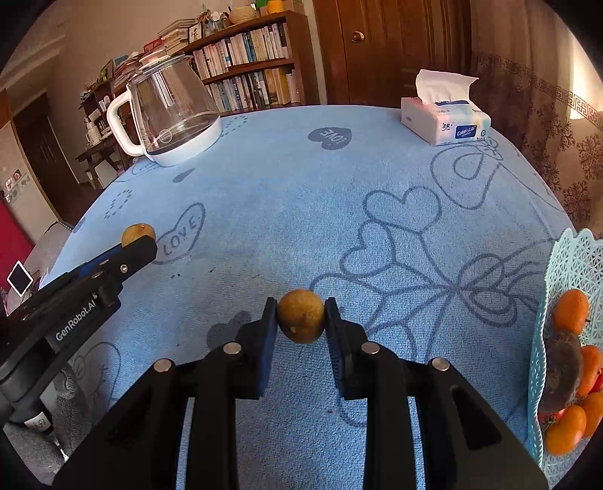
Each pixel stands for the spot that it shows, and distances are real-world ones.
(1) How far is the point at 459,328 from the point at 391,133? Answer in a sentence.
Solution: They're about 11 in apart.
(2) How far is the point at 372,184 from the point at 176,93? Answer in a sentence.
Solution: They're about 13 in apart.
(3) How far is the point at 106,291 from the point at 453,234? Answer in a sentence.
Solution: They're about 9 in apart.
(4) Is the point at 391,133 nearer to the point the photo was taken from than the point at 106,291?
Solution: No
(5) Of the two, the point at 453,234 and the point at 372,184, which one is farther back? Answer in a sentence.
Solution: The point at 372,184, it's more distant.
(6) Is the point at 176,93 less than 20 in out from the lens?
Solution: Yes
